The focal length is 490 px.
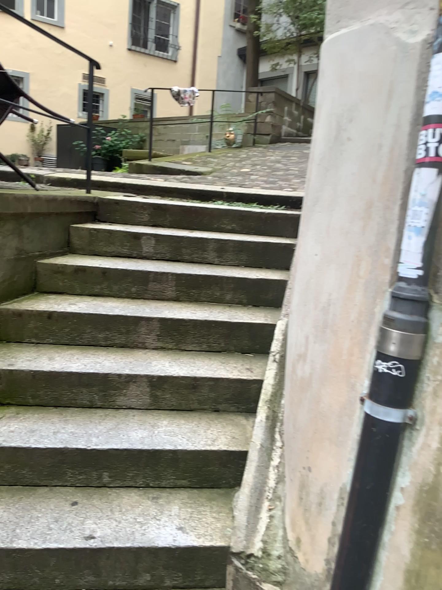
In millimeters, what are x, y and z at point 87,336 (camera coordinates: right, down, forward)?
(-686, 248, 2527)

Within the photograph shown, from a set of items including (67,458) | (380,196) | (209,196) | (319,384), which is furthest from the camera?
(209,196)

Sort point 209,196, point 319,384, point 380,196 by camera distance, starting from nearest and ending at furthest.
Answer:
point 380,196 → point 319,384 → point 209,196

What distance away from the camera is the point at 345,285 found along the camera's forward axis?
4.88 ft

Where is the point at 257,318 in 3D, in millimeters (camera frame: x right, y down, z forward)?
(206, 161, 2668)

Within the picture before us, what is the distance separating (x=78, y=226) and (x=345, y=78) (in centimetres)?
204

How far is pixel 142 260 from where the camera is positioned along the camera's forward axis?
3.01 m

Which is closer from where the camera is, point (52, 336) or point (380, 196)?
point (380, 196)

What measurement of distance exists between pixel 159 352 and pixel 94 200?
4.41 feet

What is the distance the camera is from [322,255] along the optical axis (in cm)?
161

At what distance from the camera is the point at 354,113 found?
4.94ft

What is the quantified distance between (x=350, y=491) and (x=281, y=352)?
0.76 m

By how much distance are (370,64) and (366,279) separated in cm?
64

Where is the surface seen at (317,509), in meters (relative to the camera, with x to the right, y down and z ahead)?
(0.30, 0.68, 1.50)

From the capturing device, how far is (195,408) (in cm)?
229

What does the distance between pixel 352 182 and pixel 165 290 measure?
156 cm

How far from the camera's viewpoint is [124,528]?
1744mm

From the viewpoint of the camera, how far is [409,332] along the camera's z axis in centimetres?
126

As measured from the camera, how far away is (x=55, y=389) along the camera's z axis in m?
2.21

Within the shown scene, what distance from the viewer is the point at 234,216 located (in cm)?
355

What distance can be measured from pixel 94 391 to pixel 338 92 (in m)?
1.60

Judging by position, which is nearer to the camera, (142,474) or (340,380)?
(340,380)

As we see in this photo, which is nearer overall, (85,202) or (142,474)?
(142,474)
